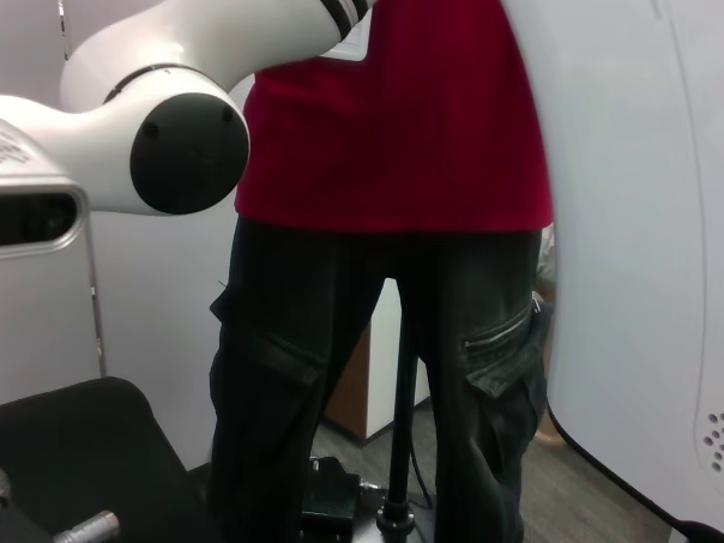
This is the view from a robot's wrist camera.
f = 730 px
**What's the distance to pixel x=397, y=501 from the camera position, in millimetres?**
About 1414 millimetres.

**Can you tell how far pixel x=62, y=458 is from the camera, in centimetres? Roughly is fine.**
Close to 65 centimetres.

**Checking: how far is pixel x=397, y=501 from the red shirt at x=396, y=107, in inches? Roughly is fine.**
About 36 inches.

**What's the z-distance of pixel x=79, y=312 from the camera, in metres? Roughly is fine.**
Depth: 1.29 metres.

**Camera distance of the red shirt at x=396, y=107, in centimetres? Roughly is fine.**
About 75 centimetres from the camera.

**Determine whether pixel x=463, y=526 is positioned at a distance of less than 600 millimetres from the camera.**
no

